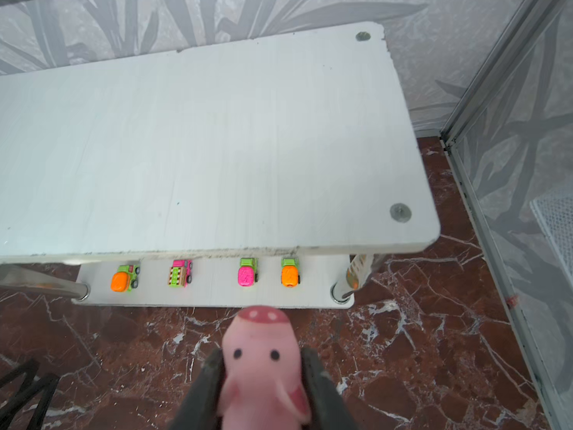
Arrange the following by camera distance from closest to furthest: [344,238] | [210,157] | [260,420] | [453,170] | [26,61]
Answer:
[260,420]
[344,238]
[210,157]
[26,61]
[453,170]

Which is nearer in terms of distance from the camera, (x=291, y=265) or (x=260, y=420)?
(x=260, y=420)

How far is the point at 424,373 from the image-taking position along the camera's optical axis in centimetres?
43.9

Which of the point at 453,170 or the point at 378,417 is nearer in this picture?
the point at 378,417

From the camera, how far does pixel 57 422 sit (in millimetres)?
423

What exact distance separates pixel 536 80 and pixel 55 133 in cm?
65.4

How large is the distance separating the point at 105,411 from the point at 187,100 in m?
0.52

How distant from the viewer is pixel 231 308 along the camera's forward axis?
0.49m

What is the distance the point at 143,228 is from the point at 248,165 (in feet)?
0.28

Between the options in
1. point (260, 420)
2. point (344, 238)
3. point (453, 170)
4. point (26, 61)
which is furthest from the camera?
point (453, 170)

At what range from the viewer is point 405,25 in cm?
43.6

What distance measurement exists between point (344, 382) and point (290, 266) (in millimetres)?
198

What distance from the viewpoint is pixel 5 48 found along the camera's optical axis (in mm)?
381

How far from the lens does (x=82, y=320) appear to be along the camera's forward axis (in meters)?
0.49

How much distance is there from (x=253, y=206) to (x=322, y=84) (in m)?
0.12

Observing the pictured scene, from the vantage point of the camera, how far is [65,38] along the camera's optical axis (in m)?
0.38

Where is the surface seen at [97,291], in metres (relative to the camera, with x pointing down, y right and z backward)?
(0.132, -0.347, -0.446)

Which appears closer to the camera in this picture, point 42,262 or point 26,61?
point 42,262

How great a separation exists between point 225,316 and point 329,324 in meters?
0.19

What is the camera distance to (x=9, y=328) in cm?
49.0

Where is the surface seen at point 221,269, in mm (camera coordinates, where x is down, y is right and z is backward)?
(89, -118, -452)

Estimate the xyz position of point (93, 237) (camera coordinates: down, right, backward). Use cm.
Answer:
(1.5, -14.1, -17.5)

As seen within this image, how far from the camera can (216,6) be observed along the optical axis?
0.38 m
